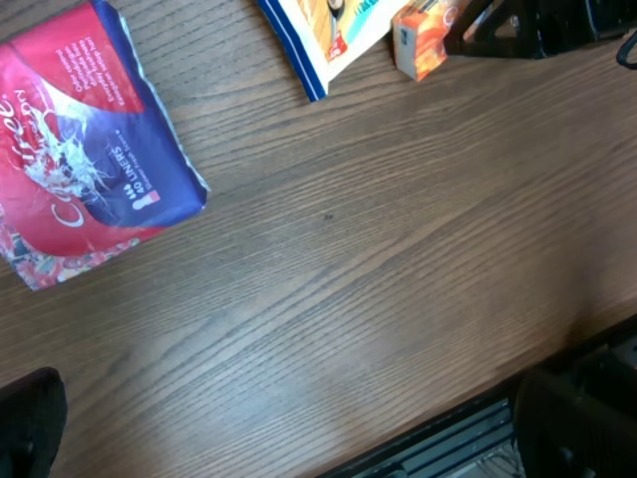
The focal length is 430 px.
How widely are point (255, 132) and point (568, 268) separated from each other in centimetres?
35.0

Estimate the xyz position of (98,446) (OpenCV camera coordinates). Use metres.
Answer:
(-0.181, 0.171, 0.339)

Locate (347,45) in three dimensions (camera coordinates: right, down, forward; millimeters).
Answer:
(19, -136, 307)

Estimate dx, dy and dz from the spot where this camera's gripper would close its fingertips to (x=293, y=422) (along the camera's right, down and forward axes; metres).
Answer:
(-0.014, 0.136, 0.301)

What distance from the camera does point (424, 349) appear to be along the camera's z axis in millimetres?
424

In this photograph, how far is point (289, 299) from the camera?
0.362 meters

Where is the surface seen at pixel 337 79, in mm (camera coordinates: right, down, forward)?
(14, -121, 329)

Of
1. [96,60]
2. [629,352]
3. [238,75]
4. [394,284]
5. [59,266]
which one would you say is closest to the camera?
[96,60]

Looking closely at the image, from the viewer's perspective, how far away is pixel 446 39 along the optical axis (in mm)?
312

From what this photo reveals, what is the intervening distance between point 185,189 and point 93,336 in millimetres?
150

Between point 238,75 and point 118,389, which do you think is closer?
point 238,75

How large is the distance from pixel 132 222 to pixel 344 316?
0.673ft

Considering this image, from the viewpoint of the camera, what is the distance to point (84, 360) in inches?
12.50

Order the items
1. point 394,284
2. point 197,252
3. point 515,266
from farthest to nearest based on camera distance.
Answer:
point 515,266
point 394,284
point 197,252

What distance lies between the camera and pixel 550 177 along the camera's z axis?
420 millimetres

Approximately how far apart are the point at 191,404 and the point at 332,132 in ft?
0.830

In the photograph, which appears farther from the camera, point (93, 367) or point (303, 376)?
point (303, 376)

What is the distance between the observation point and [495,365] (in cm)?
46.0

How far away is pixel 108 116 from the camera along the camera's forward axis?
231 mm

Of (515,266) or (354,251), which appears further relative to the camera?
(515,266)

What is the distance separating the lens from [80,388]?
1.055 ft

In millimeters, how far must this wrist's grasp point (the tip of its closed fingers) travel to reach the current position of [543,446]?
51

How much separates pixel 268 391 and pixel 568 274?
0.326m

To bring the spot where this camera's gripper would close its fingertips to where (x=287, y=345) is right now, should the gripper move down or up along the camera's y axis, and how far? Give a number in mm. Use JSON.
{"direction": "down", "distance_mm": 59}

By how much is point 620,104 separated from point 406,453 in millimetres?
391

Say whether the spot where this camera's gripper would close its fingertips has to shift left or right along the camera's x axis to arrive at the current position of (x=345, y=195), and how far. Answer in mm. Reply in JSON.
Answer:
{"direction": "right", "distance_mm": 30}

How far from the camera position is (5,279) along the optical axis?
28.5 centimetres
